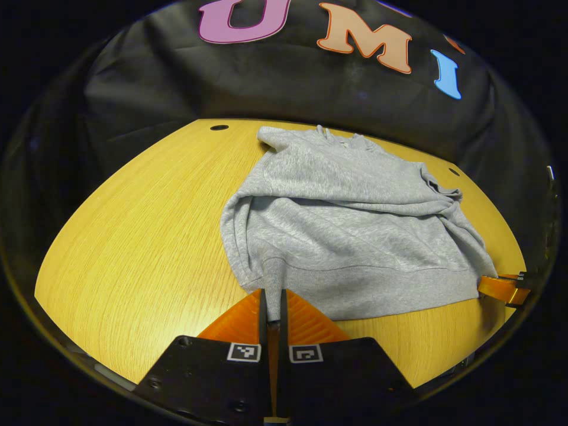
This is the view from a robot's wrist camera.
1. Which one is closer to the lens, the point at [244, 96] or the point at [386, 295], in this image?
point at [386, 295]
2. camera to the point at [387, 341] distance pls
Use cm. Digits only.
11.0
3. Along the camera's viewing axis, how much farther is the point at [408, 102] than the point at [321, 284] (cm)? Digits only.
26.7
4. What depth does the camera see the point at [393, 333] at (cm)? Digits only.
11.6
5. How far away from the viewer does the point at [355, 287] sit (cm)? Digits only.
14.4
6. How far would I have to move to get from the point at [244, 96] to the point at [408, 102] in a straight line (cm)? Digits only.
53.2
